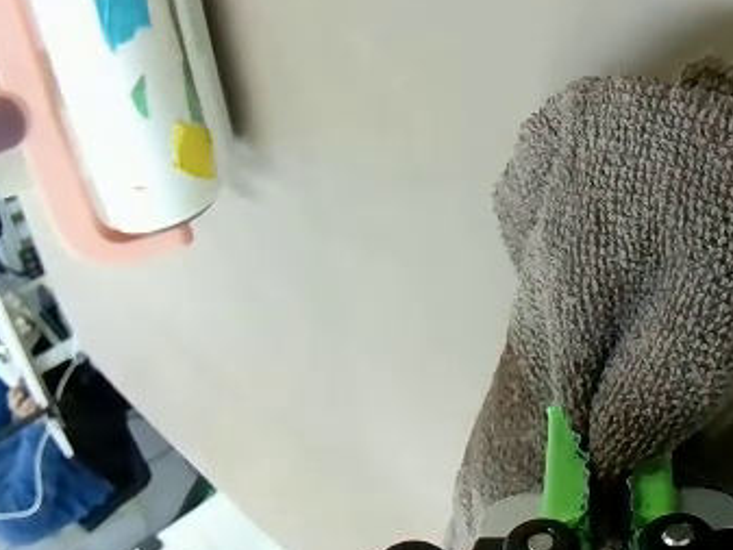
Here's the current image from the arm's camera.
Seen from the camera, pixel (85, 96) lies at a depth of 23.6 cm.
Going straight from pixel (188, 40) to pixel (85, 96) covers 4.3 cm.
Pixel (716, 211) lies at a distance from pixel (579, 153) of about 2.7 cm.
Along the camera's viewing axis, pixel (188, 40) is 25.8 cm out.
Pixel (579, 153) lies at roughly 12.8 cm from the camera.
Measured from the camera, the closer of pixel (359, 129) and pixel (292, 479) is pixel (359, 129).
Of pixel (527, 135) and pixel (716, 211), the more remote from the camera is pixel (527, 135).
